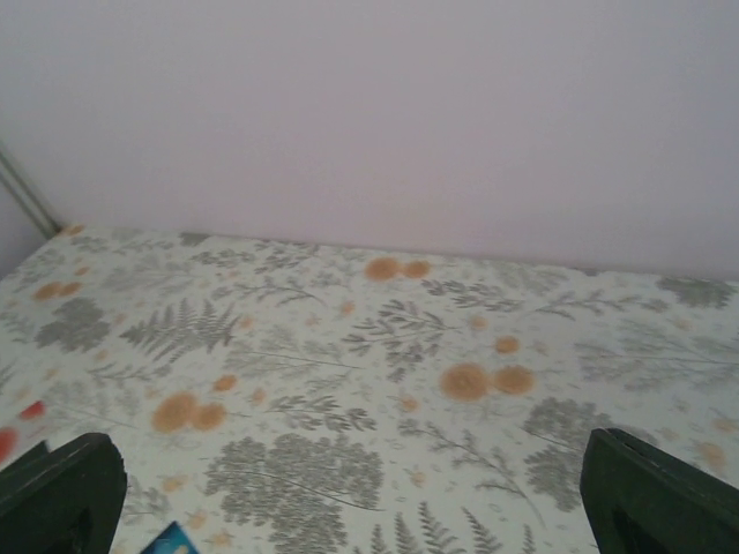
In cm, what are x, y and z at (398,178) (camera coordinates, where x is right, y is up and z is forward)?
(3.0, 10.1, 51.1)

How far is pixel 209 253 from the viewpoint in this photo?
2.187 ft

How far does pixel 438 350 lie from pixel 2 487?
0.415 meters

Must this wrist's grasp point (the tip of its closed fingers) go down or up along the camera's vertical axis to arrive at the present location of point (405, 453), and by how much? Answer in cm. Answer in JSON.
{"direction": "down", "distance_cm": 10.5}

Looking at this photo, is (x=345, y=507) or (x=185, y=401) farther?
(x=185, y=401)

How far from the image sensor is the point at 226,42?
0.468 m

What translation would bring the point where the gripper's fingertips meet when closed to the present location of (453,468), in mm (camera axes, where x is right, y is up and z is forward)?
(66, -111, 283)

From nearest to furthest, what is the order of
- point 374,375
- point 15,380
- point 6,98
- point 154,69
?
1. point 374,375
2. point 154,69
3. point 15,380
4. point 6,98

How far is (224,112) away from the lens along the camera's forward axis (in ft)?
1.746

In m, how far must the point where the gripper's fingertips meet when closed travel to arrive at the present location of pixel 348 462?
0.325

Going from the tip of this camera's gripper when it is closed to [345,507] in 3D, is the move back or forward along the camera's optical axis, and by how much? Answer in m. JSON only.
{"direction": "forward", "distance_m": 0.276}

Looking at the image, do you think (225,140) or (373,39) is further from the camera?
(225,140)

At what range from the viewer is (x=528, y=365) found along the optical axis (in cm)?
43.2

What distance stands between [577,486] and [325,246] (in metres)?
0.386

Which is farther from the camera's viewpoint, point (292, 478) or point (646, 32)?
point (292, 478)

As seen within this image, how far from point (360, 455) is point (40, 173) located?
0.690m

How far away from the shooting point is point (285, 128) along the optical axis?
517 millimetres

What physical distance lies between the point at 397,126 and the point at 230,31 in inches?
7.10

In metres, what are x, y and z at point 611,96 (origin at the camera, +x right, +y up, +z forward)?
(0.183, 0.137, 0.382)

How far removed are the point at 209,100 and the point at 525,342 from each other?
0.407m

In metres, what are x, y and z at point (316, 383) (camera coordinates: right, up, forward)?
(-0.050, -0.101, 0.465)

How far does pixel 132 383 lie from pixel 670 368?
50.7cm

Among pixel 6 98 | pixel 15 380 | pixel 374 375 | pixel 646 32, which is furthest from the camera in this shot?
pixel 6 98

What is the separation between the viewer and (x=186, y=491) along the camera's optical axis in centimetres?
40.8

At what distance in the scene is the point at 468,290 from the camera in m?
0.514

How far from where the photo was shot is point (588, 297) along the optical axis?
0.474 m

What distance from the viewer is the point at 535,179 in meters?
0.457
